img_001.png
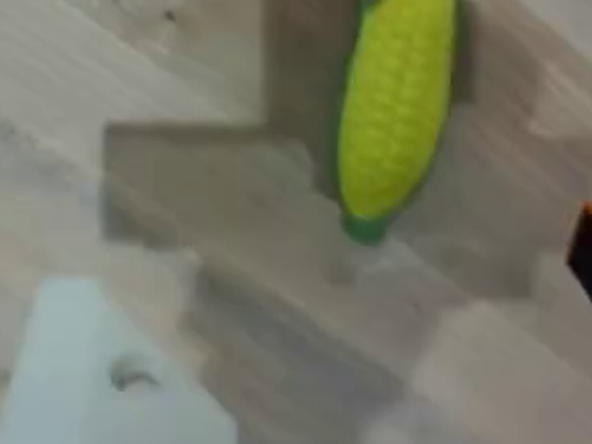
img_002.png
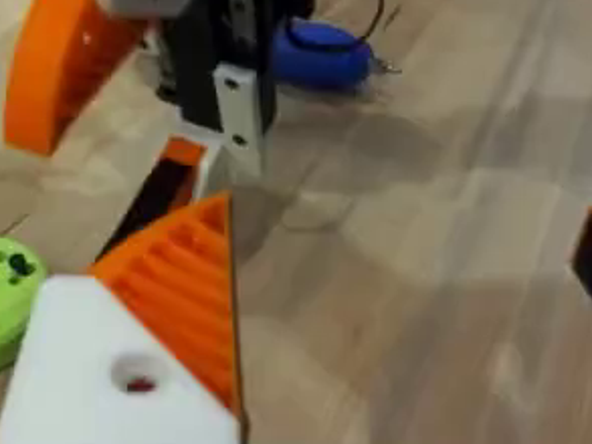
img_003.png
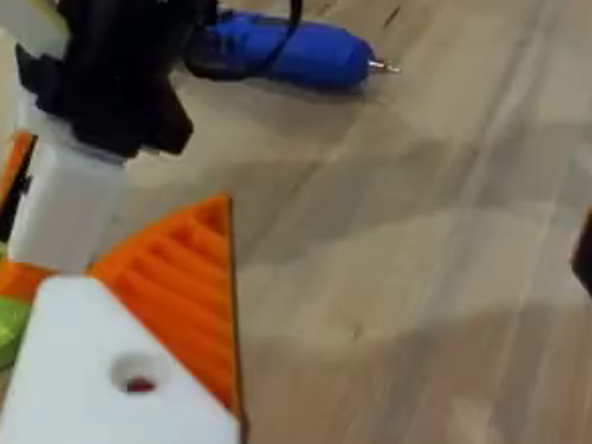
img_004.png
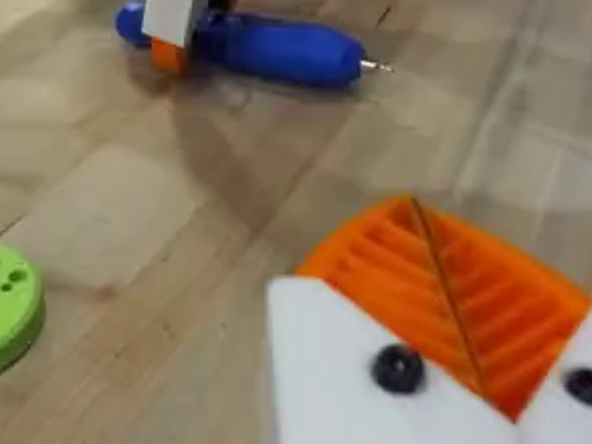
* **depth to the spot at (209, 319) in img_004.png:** 0.38 metres
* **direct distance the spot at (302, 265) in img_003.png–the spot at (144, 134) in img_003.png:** 0.15 metres
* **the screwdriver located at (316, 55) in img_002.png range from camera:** 0.54 metres
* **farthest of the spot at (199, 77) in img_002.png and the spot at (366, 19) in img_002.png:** The spot at (366, 19) in img_002.png
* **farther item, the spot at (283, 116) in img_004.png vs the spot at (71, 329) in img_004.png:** The spot at (283, 116) in img_004.png
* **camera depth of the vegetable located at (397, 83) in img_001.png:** 0.24 metres
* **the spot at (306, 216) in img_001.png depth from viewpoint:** 0.28 metres
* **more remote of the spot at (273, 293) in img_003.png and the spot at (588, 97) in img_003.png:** The spot at (588, 97) in img_003.png
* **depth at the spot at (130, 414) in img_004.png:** 0.34 metres
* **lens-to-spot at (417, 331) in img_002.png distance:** 0.39 metres
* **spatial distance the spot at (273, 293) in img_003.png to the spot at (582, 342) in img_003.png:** 0.16 metres
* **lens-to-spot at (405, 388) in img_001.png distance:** 0.31 metres
